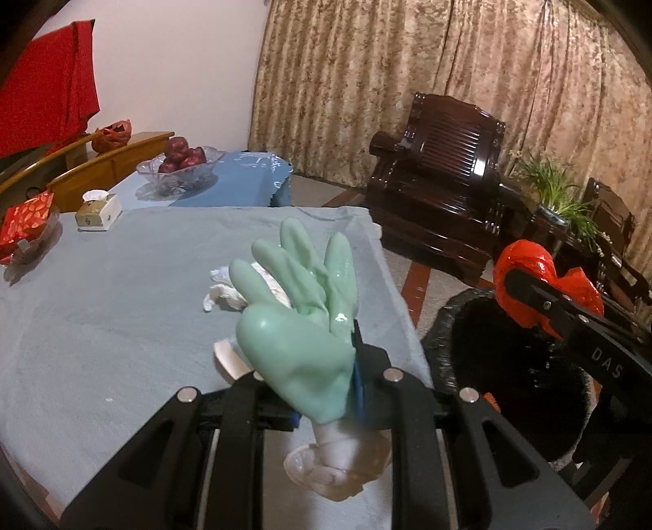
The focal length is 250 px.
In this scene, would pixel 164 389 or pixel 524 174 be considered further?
pixel 524 174

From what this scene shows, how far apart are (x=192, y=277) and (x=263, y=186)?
468 millimetres

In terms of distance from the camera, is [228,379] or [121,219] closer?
[228,379]

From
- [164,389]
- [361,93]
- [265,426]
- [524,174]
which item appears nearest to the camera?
[265,426]

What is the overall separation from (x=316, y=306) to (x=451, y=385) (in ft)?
0.709

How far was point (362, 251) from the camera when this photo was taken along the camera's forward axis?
0.422 metres

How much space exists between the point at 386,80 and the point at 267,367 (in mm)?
2256

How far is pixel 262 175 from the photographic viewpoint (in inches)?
30.01

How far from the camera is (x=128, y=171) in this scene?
960 mm

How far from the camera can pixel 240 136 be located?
221.3 cm

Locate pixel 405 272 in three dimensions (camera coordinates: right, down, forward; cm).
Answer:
(41.0, 3.0, 129.3)

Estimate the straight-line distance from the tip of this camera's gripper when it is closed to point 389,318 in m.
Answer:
0.207

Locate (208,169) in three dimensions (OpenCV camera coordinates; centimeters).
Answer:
(-32.4, -26.6, 59.1)

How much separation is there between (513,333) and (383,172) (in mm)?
1131

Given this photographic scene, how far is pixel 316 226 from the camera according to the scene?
0.490 metres

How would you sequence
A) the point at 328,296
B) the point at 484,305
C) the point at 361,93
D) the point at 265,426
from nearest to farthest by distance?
1. the point at 265,426
2. the point at 328,296
3. the point at 484,305
4. the point at 361,93

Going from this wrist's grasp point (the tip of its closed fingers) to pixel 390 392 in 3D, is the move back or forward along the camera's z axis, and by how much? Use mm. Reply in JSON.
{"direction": "back", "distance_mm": 57}

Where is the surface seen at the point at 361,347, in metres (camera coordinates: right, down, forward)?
(0.013, 0.032, 0.097)

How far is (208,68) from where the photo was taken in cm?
142.0

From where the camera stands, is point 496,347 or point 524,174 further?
point 524,174

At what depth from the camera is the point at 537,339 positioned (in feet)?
1.118

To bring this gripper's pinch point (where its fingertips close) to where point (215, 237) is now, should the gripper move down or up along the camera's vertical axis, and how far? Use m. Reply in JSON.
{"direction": "up", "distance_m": 0.090}

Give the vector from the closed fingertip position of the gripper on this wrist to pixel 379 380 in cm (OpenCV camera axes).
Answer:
(1.8, 0.4, -5.3)

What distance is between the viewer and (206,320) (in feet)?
0.965

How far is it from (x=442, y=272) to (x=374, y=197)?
580 mm

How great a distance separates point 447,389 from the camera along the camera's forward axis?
0.229 meters

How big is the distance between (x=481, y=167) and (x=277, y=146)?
1873 mm
